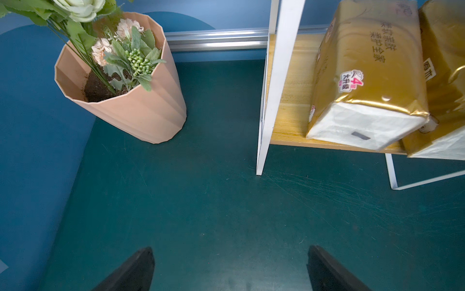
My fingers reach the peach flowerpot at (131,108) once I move 161 millimeters to the left, 29 millimeters up and 203 millimeters forward.
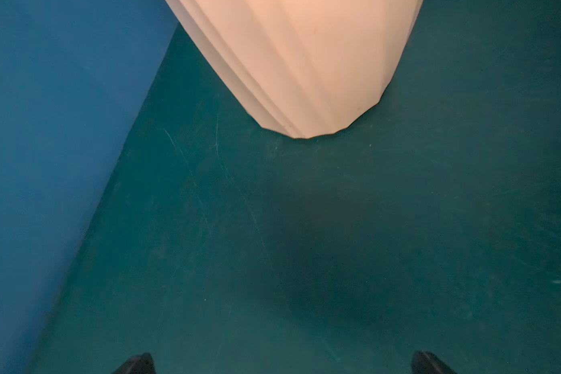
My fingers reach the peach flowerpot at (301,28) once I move 8 millimeters to the right, 96 millimeters up and 75 millimeters forward.
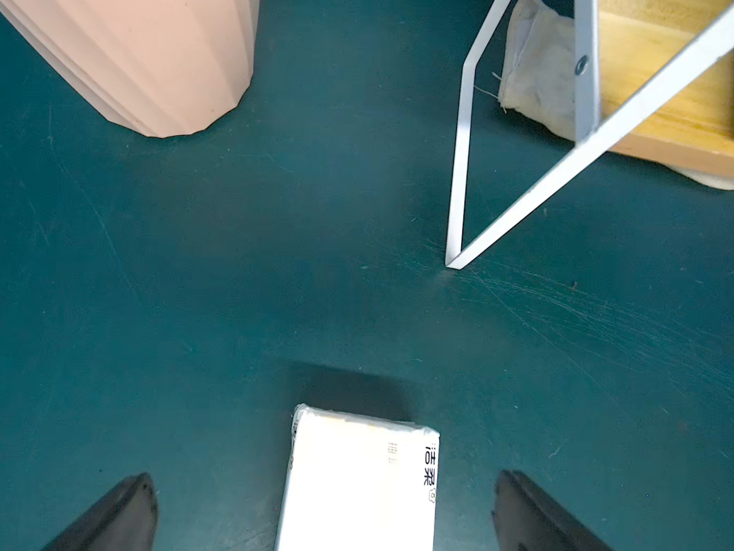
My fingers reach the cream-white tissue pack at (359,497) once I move 20 millimeters to the right, 115 millimeters down and 65 millimeters forward.
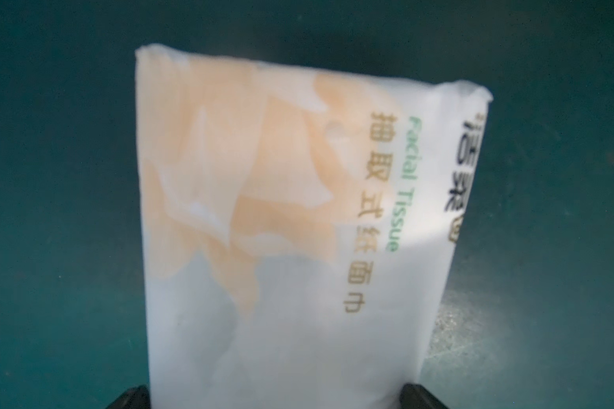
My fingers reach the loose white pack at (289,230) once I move 4 millimeters to the right, 57 millimeters up and 1 millimeter forward.
